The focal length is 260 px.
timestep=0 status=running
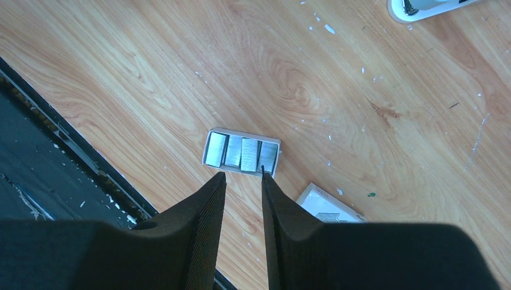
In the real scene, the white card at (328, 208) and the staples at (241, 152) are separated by 80 mm, point to point.
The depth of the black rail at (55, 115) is 232 mm.
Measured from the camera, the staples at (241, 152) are 203 mm away.
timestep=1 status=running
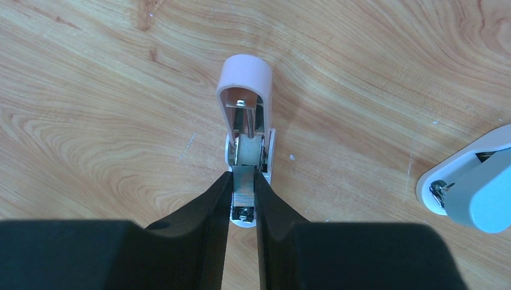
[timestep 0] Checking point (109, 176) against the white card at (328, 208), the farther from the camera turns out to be point (109, 176).
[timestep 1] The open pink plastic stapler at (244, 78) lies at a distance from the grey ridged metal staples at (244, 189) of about 76 mm.
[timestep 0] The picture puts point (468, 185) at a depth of 198 mm.
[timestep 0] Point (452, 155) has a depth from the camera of 194 mm.
